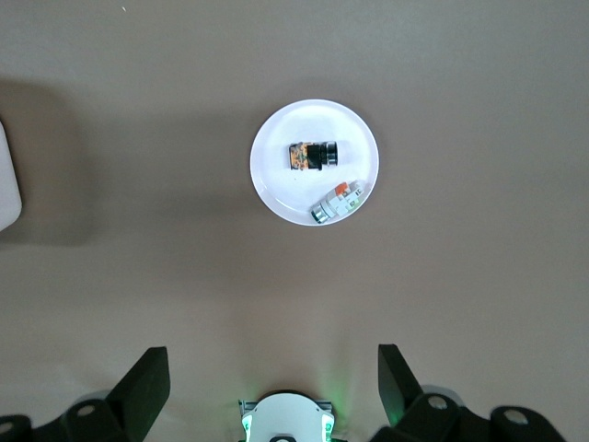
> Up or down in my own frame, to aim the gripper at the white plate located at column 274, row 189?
You'd move up.
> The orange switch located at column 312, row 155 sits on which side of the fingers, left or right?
From what I can see, right.
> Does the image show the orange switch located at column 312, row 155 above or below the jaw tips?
The orange switch located at column 312, row 155 appears above the jaw tips in the image.
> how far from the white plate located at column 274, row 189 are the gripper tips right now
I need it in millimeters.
393 millimeters, roughly.
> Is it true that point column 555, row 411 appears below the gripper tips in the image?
Yes.
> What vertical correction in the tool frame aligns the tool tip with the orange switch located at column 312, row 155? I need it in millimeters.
Go 114 millimeters up.
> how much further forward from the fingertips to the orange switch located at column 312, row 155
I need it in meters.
The orange switch located at column 312, row 155: 0.345 meters.
